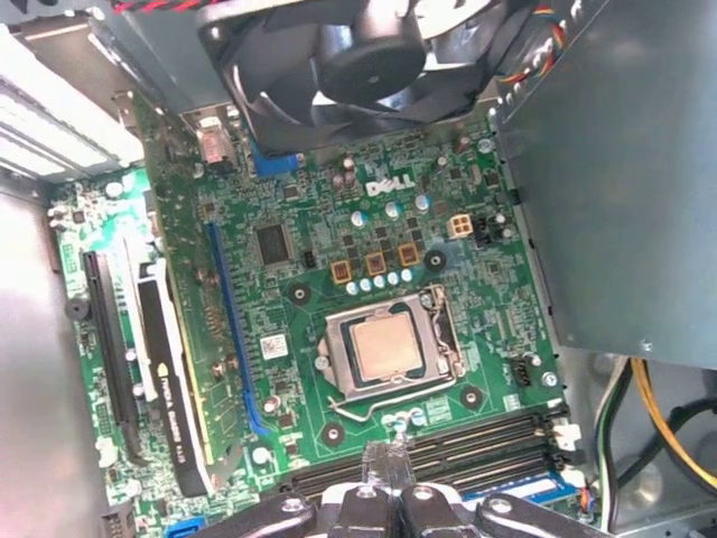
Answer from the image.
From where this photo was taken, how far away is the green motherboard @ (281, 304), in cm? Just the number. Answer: 23.7
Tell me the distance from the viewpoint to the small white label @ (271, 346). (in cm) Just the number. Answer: 23.5
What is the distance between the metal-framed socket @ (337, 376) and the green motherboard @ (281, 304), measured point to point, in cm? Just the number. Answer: 4.8
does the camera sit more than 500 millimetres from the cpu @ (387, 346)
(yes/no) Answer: no
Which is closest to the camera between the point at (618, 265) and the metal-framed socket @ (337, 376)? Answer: point at (618, 265)
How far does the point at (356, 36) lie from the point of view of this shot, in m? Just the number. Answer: 0.130
